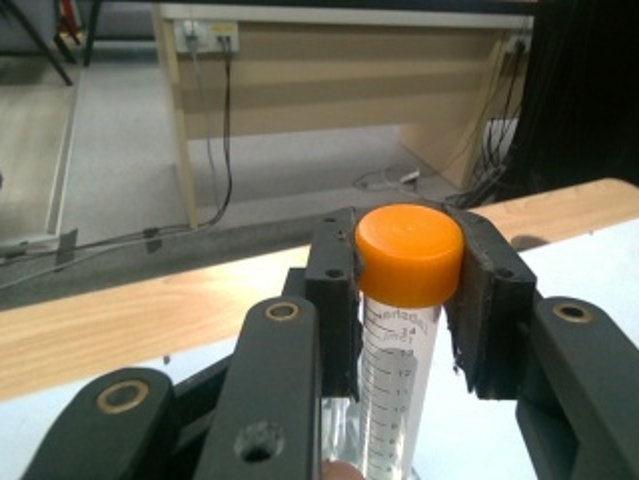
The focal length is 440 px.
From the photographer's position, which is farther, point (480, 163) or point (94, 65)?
point (94, 65)

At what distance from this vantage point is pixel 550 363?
0.06 meters

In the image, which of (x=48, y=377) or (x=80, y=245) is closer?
(x=48, y=377)

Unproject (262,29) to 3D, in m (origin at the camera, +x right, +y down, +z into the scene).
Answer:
(-0.166, -0.629, 1.307)

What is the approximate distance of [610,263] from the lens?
371 mm

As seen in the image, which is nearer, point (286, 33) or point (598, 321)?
point (598, 321)

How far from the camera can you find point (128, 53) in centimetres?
370.8

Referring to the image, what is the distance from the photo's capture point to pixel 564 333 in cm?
6.3

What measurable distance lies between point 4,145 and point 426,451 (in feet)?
8.23

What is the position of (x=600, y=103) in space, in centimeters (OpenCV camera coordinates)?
(81.8, -39.9, 119.2)

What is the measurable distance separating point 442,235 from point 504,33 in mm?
1764

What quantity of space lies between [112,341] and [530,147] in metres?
1.36

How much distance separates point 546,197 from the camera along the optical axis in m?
0.51

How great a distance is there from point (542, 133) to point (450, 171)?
0.65 m

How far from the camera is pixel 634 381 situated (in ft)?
0.17

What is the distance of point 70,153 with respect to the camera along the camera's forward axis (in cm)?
209.5

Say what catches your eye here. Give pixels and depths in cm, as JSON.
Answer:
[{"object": "orange cap", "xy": [408, 257], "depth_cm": 8.7}]

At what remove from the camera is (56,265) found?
142.6 cm
